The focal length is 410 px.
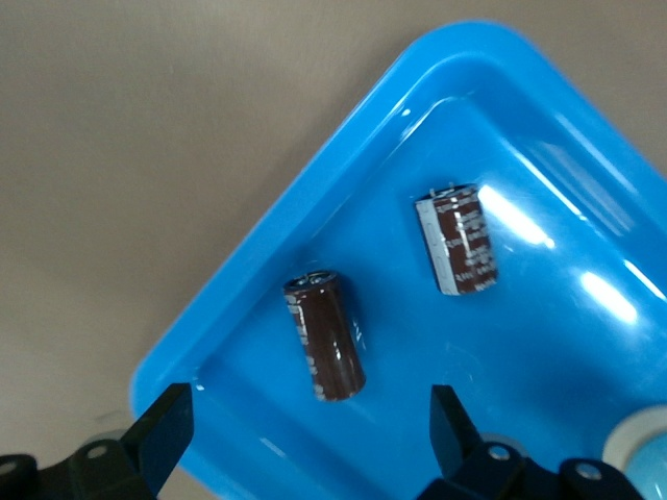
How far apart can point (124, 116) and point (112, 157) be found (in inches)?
0.91

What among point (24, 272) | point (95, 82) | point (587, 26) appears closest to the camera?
point (587, 26)

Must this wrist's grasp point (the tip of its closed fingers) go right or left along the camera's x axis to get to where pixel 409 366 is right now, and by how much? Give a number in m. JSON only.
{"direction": "right", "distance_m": 0.051}

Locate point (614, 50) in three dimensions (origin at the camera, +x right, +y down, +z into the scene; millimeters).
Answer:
(128, -94, 185)

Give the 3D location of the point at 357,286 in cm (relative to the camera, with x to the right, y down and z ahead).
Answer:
(1.1, 1.8, 21.8)

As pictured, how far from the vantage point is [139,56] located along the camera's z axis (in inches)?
7.92

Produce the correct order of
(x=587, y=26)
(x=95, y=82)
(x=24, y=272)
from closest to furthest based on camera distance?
(x=587, y=26)
(x=95, y=82)
(x=24, y=272)

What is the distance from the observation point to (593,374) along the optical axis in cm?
21.8

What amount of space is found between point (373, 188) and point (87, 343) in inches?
7.62

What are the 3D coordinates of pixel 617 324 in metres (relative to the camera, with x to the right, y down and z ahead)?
(0.148, 0.037, 0.211)

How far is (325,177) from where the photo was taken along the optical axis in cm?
17.4

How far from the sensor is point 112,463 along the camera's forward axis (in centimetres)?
9.9

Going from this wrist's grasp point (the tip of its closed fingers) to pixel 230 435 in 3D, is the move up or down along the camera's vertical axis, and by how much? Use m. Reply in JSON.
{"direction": "down", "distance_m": 0.044}

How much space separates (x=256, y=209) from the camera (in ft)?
0.703

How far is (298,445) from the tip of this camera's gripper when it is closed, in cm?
9.6

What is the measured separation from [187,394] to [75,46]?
0.183 m

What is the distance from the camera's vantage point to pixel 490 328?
8.57 inches

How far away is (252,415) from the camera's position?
24.0 cm

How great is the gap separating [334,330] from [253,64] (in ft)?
0.448

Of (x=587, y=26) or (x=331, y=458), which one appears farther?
(x=331, y=458)

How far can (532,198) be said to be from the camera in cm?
20.0

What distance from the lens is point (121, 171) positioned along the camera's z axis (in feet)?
0.706

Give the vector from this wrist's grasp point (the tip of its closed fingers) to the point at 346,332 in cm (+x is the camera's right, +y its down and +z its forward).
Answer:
(1.5, -2.4, 3.5)

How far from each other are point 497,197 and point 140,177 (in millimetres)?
187

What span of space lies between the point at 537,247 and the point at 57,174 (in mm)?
258

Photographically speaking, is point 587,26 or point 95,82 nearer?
point 587,26
